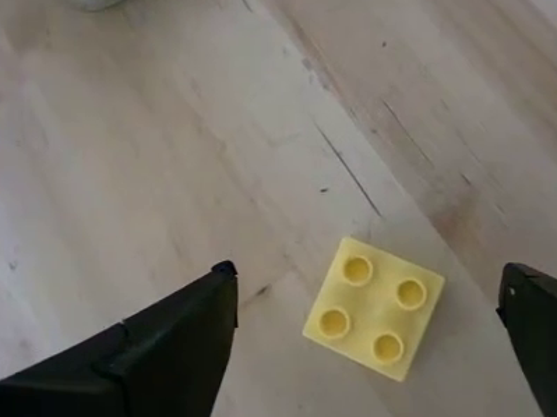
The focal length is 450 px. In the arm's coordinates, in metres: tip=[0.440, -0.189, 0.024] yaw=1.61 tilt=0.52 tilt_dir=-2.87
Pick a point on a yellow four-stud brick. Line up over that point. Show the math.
Yellow four-stud brick: pixel (373, 310)
Spot straight below the gripper: (378, 281)
Gap right in the image ≈ -0.002 m
Gap up in the image ≈ -0.009 m
Image right, in the arm's axes = (cos(yaw), sin(yaw)) = (cos(1.61), sin(1.61)) = (-0.039, 0.999)
Image up, in the arm's axes = (-sin(yaw), cos(yaw)) = (-0.999, -0.039)
Move = gap right × image right + gap up × image up = -0.002 × (-0.039, 0.999) + (-0.009) × (-0.999, -0.039) = (0.009, -0.002) m
Goal = tip + move = (0.440, -0.189) + (0.009, -0.002) = (0.449, -0.191) m
Distance to move = √(0.009² + (-0.002)²) = 0.009 m
Lined up before moving (within 0.02 m)? 0.009 < 0.02, so yes
